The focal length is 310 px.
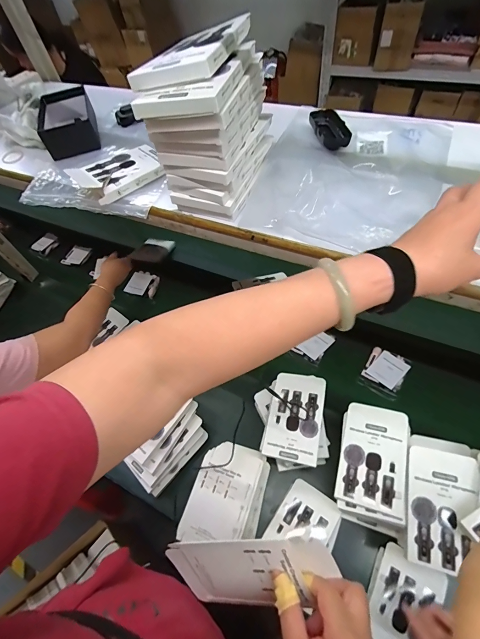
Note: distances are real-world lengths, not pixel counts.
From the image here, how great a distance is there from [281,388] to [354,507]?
9.43 inches

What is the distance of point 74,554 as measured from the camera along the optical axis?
1.049 meters

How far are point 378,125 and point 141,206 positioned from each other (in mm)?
464

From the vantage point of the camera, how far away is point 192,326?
260mm

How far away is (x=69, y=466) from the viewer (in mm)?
188

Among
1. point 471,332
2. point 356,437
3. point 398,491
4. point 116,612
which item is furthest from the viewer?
point 471,332

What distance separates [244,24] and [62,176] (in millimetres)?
423

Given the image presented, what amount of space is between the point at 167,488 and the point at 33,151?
808mm

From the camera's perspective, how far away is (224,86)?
330 mm

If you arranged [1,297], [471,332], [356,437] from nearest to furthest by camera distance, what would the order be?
[356,437]
[471,332]
[1,297]

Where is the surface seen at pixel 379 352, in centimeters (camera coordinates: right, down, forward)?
(35.7, 8.4, 80.3)

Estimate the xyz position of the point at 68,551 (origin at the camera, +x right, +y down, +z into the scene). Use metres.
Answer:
(-0.570, 0.773, 1.041)

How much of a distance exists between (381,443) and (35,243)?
1.365 metres

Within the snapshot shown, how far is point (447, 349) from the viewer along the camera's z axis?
847 mm

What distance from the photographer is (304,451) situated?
58.7cm

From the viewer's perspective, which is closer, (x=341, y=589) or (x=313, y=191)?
(x=341, y=589)

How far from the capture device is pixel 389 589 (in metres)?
0.553

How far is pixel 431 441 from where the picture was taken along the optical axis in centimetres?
58.6

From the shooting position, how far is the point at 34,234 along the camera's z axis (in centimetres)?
130.8

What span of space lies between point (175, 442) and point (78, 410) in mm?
524

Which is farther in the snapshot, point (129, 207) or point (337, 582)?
point (129, 207)

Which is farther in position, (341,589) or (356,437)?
(356,437)

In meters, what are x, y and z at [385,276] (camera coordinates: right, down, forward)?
(0.123, -0.037, 0.265)
